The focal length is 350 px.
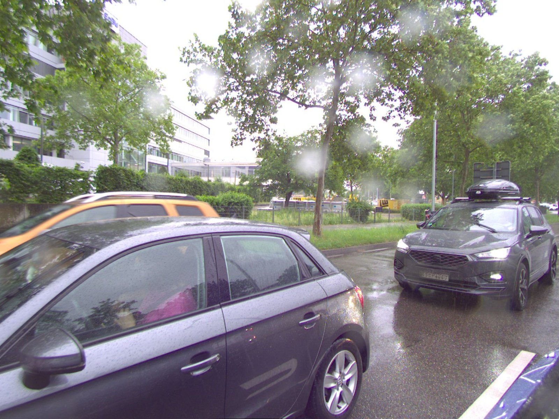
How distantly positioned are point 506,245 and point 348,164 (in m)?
13.4

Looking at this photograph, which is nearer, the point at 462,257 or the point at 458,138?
the point at 462,257

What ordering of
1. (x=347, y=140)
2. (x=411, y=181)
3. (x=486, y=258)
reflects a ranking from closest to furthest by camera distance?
(x=486, y=258), (x=347, y=140), (x=411, y=181)

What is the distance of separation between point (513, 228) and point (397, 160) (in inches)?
923

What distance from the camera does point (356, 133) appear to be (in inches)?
710

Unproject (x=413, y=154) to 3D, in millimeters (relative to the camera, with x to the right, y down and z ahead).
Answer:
(9585, -3862, 25802)

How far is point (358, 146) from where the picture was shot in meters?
17.9

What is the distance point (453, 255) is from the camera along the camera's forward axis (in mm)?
5538

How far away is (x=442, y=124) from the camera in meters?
23.8

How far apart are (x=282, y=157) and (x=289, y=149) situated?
1.48 metres

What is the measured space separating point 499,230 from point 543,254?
1101mm

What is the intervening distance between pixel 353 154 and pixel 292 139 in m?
20.9

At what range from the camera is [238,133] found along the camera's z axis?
44.6 feet

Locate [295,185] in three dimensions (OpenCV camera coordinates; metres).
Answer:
(1.48, -2.25, 33.73)

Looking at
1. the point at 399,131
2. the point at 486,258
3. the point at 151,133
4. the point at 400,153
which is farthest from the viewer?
the point at 151,133

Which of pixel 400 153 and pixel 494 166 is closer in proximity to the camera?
pixel 400 153

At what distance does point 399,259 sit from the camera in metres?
6.20

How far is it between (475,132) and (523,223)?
22147 millimetres

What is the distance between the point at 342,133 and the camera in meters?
15.5

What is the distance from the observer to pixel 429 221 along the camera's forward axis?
7096 millimetres

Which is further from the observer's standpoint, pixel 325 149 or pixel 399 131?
pixel 399 131

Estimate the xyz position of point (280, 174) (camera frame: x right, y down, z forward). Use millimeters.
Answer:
(43, -3320, 34096)

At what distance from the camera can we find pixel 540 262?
621 centimetres
